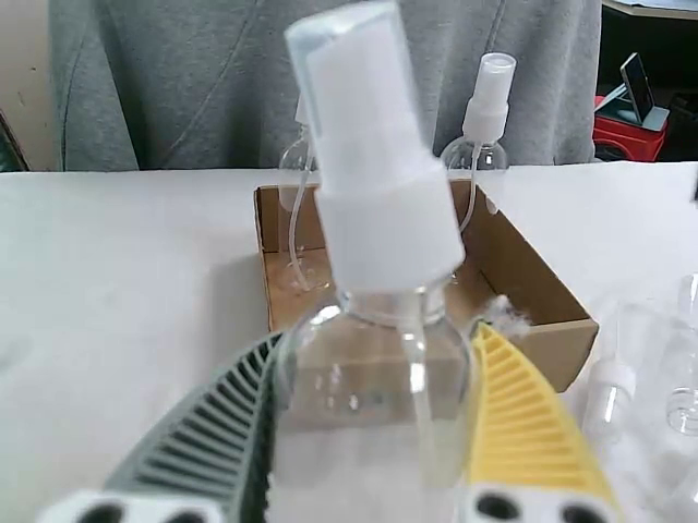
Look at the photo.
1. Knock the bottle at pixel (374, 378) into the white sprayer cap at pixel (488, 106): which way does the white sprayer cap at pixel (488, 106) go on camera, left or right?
Right.
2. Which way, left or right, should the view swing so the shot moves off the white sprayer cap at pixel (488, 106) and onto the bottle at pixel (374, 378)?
Left.
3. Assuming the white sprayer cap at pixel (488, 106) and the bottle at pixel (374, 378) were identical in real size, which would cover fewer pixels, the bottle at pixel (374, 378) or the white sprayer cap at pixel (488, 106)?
The white sprayer cap.
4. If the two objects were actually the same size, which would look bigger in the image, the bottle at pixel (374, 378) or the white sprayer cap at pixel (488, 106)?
The bottle.
